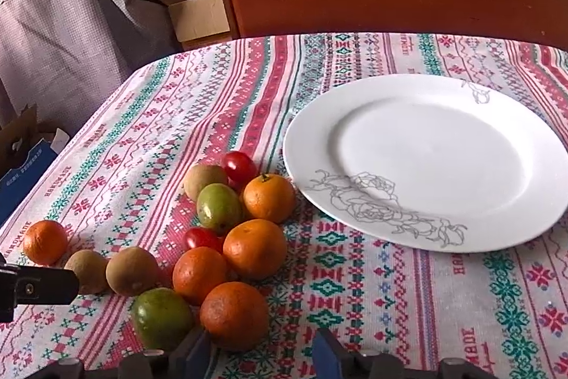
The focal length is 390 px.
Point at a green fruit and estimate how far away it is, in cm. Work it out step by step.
Pixel: (162, 318)
Opposite edges: (135, 333), (189, 306)
Span in pixels = √((189 - 135)² + (333 - 306)²) = 60 px
Real span ≈ 2.8 cm
Distance = focal length × real span / span in pixels = 390 × 2.8 / 60 = 18.2 cm
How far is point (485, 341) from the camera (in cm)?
15.1
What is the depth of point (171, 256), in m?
0.227
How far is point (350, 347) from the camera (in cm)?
16.7
